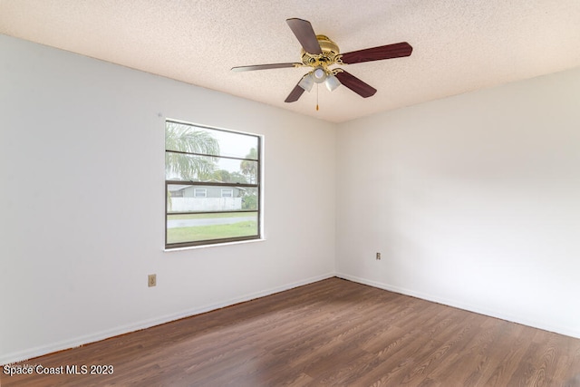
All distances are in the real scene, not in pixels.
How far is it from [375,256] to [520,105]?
2473 mm

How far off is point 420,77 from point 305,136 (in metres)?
1.79

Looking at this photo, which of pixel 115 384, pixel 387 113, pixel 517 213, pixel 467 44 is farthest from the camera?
pixel 387 113

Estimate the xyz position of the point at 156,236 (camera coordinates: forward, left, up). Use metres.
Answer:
(2.95, 1.34, -0.43)

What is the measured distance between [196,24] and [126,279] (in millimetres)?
2291

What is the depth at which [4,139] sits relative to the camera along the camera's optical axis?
2225 millimetres

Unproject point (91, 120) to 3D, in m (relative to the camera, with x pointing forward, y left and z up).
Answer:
(2.59, 1.75, 0.64)

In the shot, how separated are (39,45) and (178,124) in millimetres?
1232

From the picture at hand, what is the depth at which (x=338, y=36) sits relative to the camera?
2.25 meters

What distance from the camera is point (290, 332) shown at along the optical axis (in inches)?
110

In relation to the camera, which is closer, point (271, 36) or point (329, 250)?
point (271, 36)

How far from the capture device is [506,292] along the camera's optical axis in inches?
122

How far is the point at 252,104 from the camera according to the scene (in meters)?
3.73

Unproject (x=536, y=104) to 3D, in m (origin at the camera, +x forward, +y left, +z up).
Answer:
(2.93, -2.47, 0.89)

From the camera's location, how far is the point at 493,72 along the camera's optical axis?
284 centimetres

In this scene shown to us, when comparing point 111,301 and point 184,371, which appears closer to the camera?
point 184,371

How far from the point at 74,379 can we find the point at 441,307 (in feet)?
11.7

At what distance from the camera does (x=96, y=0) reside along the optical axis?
1864mm

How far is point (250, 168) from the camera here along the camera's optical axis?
12.5 ft

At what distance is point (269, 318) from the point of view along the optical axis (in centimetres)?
310

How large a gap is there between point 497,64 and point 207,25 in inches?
101

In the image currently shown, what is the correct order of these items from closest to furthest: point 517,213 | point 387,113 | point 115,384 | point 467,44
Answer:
1. point 115,384
2. point 467,44
3. point 517,213
4. point 387,113

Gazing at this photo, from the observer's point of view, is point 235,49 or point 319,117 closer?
point 235,49
